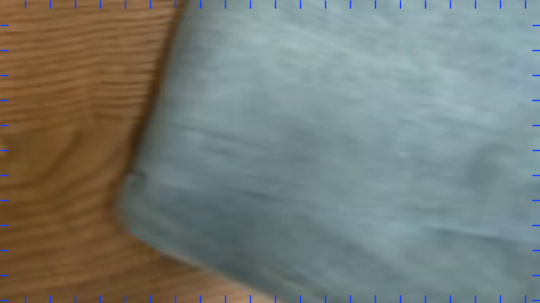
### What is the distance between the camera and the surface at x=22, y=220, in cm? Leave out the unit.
31.9

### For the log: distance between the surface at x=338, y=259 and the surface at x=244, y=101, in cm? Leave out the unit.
10.3

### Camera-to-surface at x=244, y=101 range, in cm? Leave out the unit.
32.7

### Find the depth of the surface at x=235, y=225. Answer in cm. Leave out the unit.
33.1

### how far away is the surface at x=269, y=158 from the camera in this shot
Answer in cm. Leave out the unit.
33.1

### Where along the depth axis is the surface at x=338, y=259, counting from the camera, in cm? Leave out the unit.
33.9

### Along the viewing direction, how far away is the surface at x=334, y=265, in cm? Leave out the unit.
33.9

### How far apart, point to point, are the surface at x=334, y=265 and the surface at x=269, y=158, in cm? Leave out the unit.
7.1

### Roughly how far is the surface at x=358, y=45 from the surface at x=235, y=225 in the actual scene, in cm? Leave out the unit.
11.9

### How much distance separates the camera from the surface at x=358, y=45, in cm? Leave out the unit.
33.2

